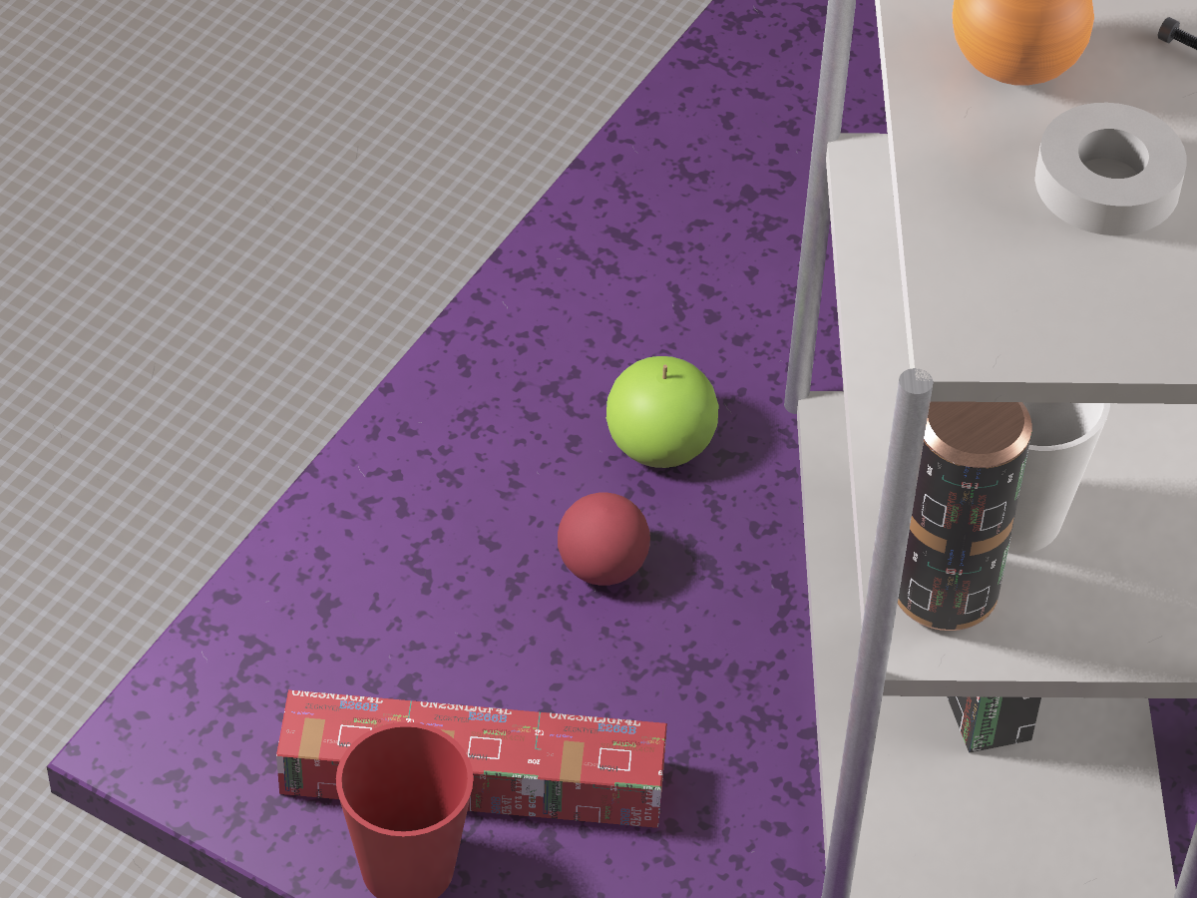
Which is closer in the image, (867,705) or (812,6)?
(867,705)

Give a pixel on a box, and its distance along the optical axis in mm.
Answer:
[498, 752], 1769 mm

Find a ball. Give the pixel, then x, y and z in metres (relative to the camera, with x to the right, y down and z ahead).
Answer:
(603, 539), at (0.003, 0.052, 1.854)

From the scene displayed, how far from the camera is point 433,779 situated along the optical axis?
5.721ft

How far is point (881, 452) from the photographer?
1660mm

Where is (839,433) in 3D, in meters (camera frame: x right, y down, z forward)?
(0.145, -0.009, 1.956)

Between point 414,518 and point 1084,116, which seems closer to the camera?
point 1084,116

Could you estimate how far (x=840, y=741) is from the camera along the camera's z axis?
1811 millimetres

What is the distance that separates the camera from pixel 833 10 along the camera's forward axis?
5.676 ft

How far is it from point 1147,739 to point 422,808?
40.9cm

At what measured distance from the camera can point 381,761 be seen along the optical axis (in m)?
1.734

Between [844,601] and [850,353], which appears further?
[844,601]

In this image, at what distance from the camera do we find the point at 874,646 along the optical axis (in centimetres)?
153.4

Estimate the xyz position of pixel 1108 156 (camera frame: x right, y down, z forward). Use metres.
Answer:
(0.234, -0.134, 1.488)

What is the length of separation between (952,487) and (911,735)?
34.5cm

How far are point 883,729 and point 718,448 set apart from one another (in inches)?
9.13

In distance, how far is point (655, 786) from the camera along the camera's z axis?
1.758 meters

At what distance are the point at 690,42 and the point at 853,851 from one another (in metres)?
0.712

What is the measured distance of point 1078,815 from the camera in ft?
5.851
